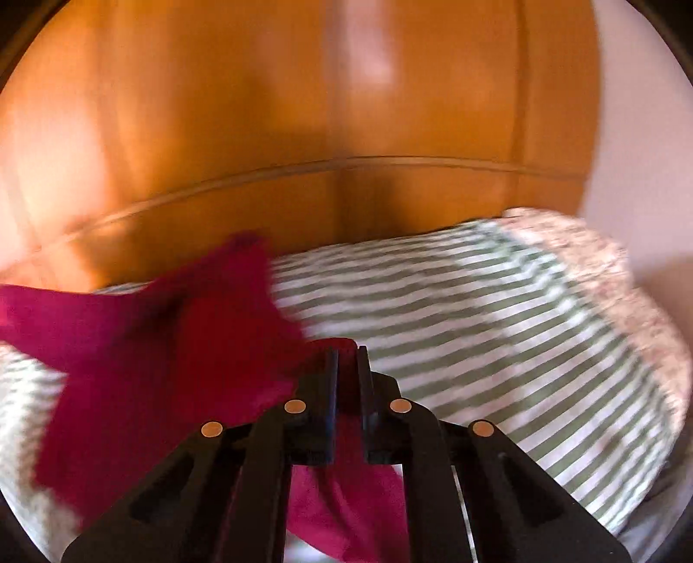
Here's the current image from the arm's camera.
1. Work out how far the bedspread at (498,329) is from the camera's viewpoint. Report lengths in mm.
325
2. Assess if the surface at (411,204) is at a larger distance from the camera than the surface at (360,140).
yes
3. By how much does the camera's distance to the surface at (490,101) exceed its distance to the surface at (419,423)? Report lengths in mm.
316
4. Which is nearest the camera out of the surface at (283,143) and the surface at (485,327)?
surface at (485,327)
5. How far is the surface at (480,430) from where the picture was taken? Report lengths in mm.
61
